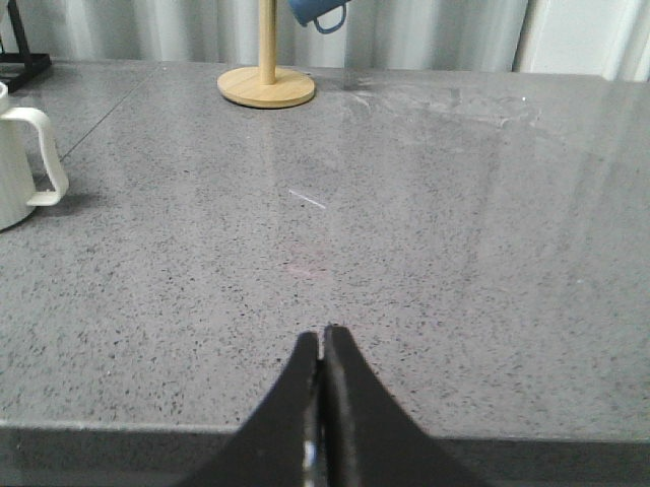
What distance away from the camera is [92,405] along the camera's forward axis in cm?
25.9

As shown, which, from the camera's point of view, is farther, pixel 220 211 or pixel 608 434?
pixel 220 211

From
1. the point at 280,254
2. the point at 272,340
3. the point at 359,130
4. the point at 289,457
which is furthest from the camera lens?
the point at 359,130

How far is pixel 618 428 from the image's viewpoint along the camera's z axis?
0.840ft

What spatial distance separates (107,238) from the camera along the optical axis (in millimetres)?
381

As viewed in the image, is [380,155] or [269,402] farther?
[380,155]

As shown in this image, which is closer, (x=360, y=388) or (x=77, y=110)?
(x=360, y=388)

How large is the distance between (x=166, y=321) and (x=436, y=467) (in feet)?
0.892

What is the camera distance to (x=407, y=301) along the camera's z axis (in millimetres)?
331

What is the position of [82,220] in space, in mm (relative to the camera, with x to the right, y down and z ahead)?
(-190, -9, 401)

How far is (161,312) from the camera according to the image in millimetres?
316

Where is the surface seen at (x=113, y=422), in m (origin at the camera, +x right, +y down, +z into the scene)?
(-0.104, 0.095, 0.251)

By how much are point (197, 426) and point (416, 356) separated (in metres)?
0.127

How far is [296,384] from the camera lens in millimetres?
87

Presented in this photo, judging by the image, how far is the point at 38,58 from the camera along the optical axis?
2.360 feet

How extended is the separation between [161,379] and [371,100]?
0.483 m

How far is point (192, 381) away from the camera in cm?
27.3

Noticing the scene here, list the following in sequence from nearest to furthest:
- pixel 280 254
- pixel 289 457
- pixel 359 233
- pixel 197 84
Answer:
1. pixel 289 457
2. pixel 280 254
3. pixel 359 233
4. pixel 197 84

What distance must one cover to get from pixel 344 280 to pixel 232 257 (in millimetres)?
86

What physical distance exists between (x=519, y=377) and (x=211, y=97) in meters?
0.515

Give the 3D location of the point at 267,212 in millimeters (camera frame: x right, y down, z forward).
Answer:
(-46, -16, 419)

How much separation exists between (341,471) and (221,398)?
20.9 centimetres

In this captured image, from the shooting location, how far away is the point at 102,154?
0.502 meters
